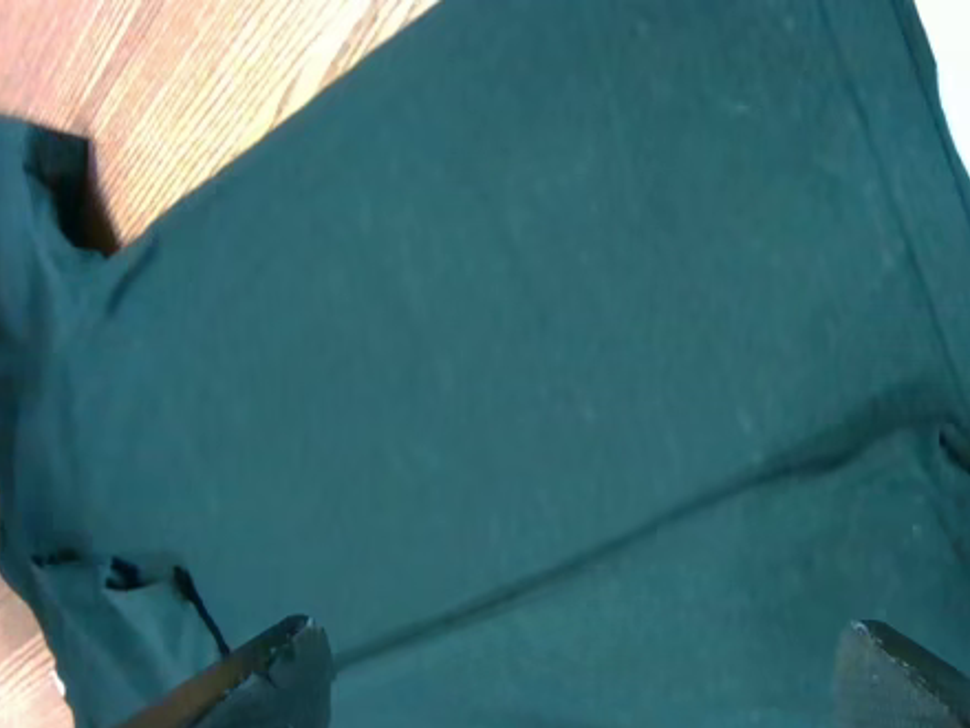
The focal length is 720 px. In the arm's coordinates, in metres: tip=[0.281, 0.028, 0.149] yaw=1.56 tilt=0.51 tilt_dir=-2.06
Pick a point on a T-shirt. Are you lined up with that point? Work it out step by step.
T-shirt: at (545, 387)
Going straight down, the gripper lands at: (799, 414)
Gap right in the picture ≈ -0.096 m
Gap up in the picture ≈ 0.000 m
Picture right, in the arm's axes = (cos(yaw), sin(yaw)) = (cos(1.56), sin(1.56)) = (0.011, 1.000)
Picture up, in the arm's axes = (-sin(yaw), cos(yaw)) = (-1.000, 0.011)
Move = gap right × picture right + gap up × picture up = -0.096 × (0.011, 1.000) + 0.000 × (-1.000, 0.011) = (-0.001, -0.096) m
Goal = tip + move = (0.281, 0.028) + (-0.001, -0.096) = (0.280, -0.068) m
Length of the move = √((-0.001)² + (-0.096)²) = 0.096 m
Lined up (within 0.02 m)? 0.096 ≥ 0.02, so no
